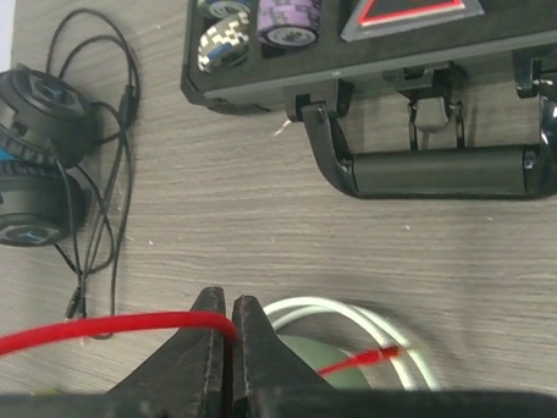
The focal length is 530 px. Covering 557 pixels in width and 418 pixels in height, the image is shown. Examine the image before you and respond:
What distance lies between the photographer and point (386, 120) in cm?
31.8

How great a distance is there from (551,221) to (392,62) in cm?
10.8

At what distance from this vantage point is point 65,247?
1.706ft

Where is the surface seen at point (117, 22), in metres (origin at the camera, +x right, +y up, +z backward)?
(-0.154, 0.177, -0.504)

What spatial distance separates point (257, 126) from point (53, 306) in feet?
1.00

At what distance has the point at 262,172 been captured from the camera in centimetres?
37.6

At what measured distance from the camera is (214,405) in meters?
0.07

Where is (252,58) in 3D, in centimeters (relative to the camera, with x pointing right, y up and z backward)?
(-1.6, 9.0, -32.3)

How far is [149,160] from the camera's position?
452 millimetres

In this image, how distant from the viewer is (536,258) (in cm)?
26.5

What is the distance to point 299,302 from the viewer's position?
308 millimetres

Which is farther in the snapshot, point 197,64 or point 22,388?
point 22,388

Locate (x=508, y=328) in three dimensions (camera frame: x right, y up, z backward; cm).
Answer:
(11.5, -6.0, -26.9)

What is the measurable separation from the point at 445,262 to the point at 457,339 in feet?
0.14

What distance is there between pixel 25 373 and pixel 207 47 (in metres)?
0.42

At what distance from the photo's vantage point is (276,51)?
1.060ft

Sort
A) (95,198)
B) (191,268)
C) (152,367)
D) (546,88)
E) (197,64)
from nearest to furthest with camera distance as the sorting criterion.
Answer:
1. (152,367)
2. (546,88)
3. (197,64)
4. (191,268)
5. (95,198)

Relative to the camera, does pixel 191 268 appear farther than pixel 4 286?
No

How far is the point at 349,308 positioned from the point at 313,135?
0.10 meters

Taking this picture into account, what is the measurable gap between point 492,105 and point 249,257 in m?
0.18

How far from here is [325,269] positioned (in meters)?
0.34

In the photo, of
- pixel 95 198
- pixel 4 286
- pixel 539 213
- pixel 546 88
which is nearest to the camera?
pixel 546 88

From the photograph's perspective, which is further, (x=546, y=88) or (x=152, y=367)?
(x=546, y=88)
